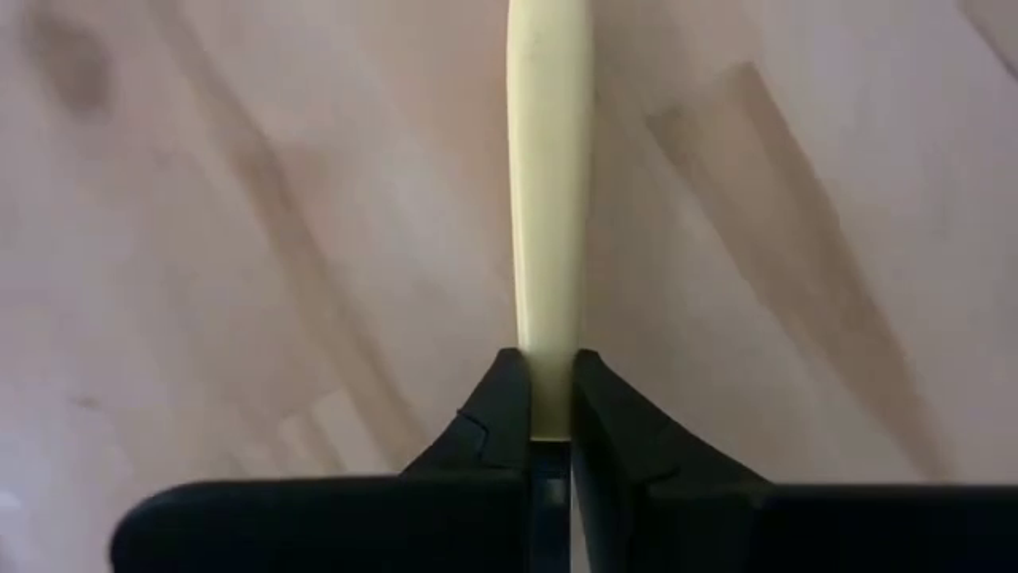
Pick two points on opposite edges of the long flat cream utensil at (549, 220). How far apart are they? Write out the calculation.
Actual span ≈ 1.4 cm
Opposite edges: (512, 220), (584, 220)
Apparent span = 584 - 512 = 72 px
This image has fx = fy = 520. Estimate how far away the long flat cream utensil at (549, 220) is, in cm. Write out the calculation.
Distance from the camera = focal length * actual span / apparent span = 520 * 1.4 / 72 = 10.1 cm
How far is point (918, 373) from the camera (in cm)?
11.6
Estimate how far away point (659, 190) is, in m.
0.12
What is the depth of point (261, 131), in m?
0.13
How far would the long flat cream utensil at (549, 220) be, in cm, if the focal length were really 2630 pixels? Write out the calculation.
Distance from the camera = focal length * actual span / apparent span = 2630 * 1.4 / 72 = 51.1 cm
